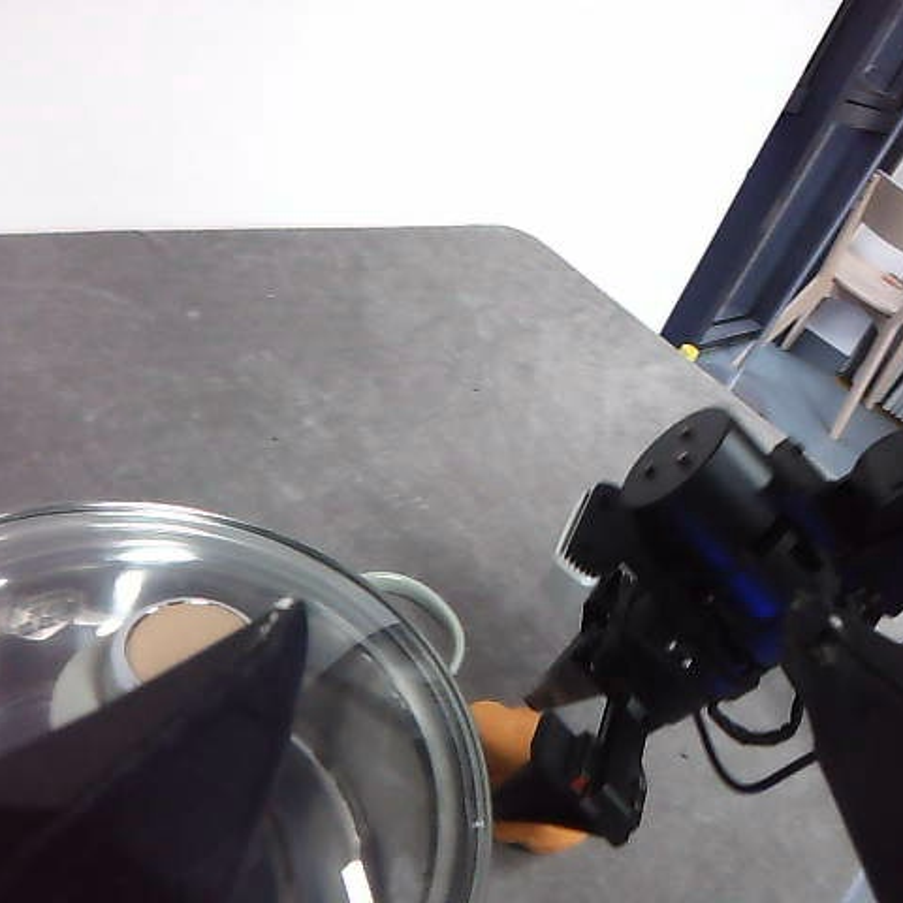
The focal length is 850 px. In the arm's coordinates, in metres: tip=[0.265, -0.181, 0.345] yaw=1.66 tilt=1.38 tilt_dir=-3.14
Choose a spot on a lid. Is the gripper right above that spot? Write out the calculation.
Lid: pixel (64, 606)
Where the gripper would land: below the picture
Error right in the picture ≈ -0.125 m
Error up in the picture ≈ 0.159 m
Picture right, in the arm's axes = (cos(yaw), sin(yaw)) = (cos(1.66), sin(1.66)) = (-0.089, 0.996)
Picture up, in the arm's axes = (-sin(yaw), cos(yaw)) = (-0.996, -0.089)
Move = error right × picture right + error up × picture up = -0.125 × (-0.089, 0.996) + 0.159 × (-0.996, -0.089) = (-0.147, -0.139) m
Target = tip + move = (0.265, -0.181) + (-0.147, -0.139) = (0.118, -0.320) m
Length of the move = √((-0.147)² + (-0.139)²) = 0.202 m
Lined up (within 0.02 m)? 0.202 ≥ 0.02, so no
